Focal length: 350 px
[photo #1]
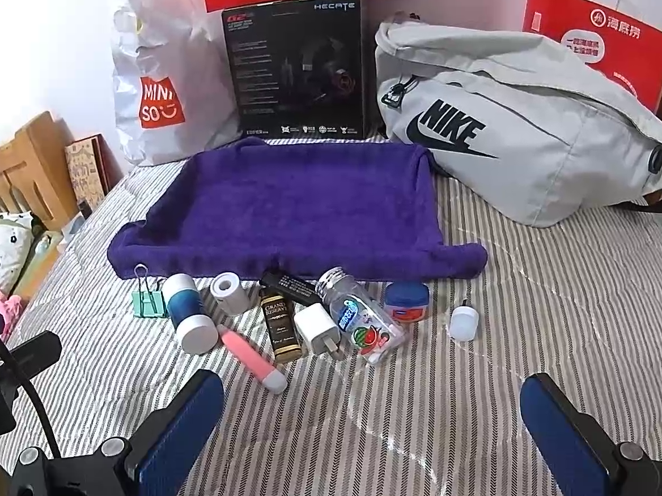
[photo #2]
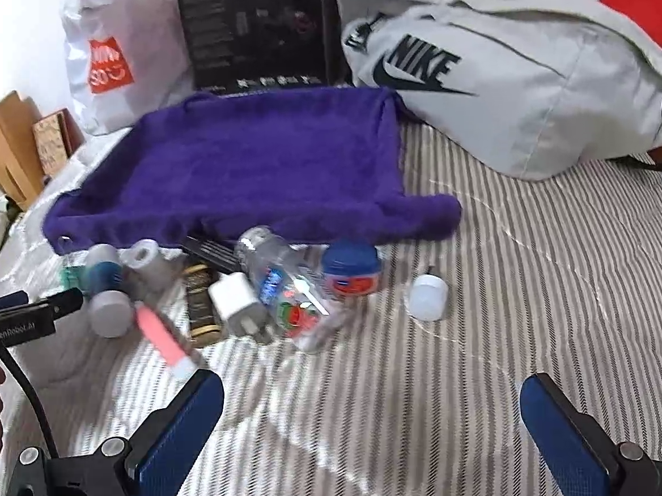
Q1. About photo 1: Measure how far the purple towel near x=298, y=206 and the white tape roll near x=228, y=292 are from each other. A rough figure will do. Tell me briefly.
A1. My estimate is 15 centimetres.

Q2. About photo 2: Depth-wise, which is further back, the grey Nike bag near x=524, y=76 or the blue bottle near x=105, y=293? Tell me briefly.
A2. Looks like the grey Nike bag.

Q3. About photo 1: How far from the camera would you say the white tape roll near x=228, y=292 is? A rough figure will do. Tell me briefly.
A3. Maybe 29 centimetres.

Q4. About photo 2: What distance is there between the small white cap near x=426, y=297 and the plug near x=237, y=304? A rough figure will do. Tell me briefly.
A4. I'd say 11 centimetres.

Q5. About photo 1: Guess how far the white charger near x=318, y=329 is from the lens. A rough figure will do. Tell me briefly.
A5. 26 centimetres.

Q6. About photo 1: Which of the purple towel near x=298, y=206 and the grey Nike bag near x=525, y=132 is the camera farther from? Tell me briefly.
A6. Farther: the purple towel

